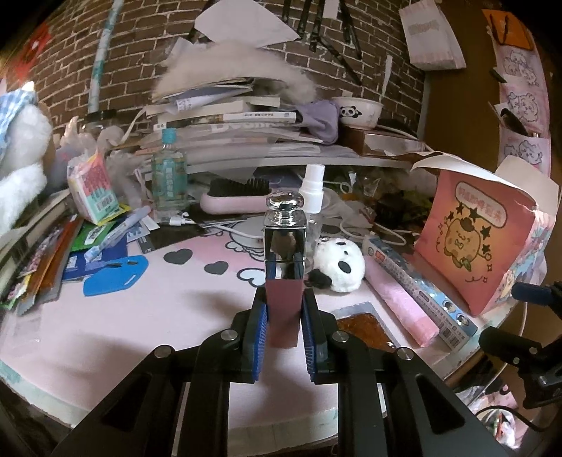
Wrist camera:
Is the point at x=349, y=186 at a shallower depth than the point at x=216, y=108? No
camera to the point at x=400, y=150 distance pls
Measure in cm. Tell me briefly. 36.3 cm or so.
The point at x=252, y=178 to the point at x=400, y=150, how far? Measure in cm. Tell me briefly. roughly 30.7 cm
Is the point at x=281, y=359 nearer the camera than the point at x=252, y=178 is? Yes
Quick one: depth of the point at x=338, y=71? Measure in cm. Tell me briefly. About 53.7 cm.
